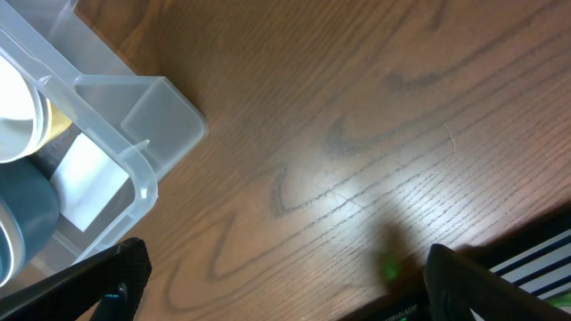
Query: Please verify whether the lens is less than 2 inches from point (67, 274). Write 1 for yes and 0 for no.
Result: 0
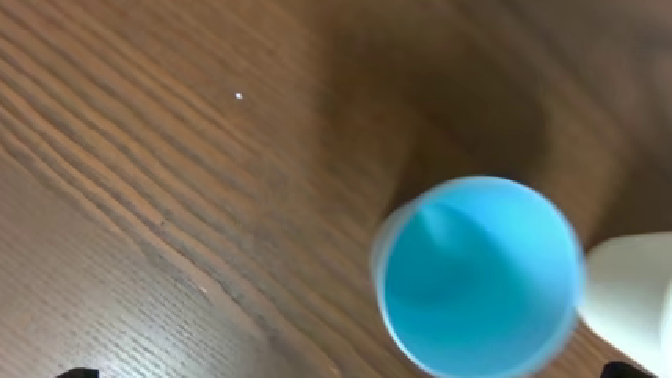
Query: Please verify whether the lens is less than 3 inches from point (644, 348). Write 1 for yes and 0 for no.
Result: 0
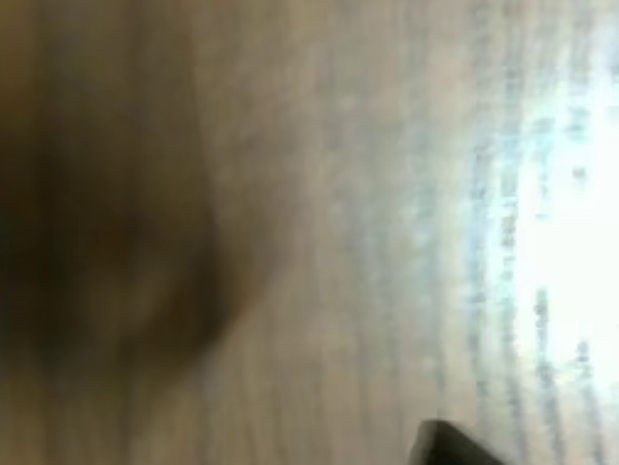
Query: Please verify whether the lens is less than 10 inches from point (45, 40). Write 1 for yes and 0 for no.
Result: 1
